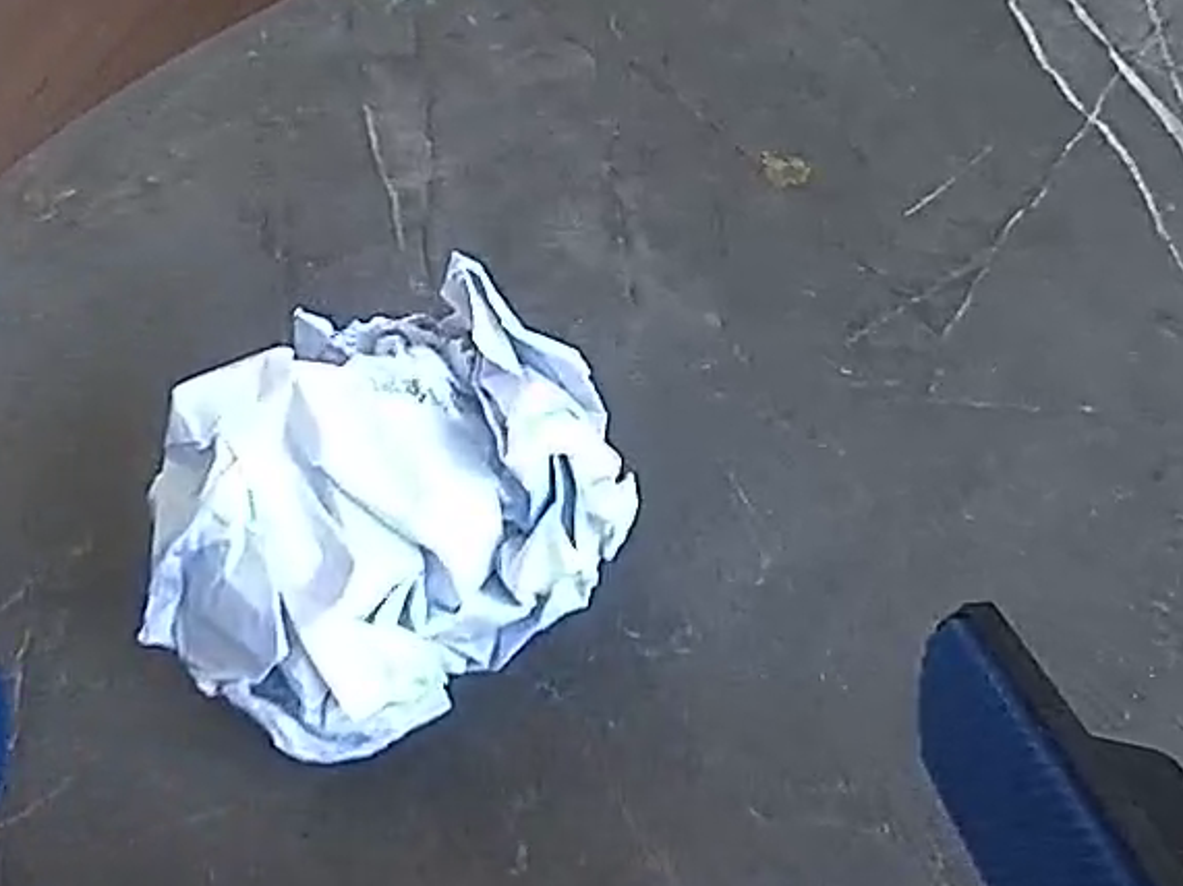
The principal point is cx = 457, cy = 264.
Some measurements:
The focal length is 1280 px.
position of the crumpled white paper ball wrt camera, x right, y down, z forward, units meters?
(-0.008, 0.026, 0.135)
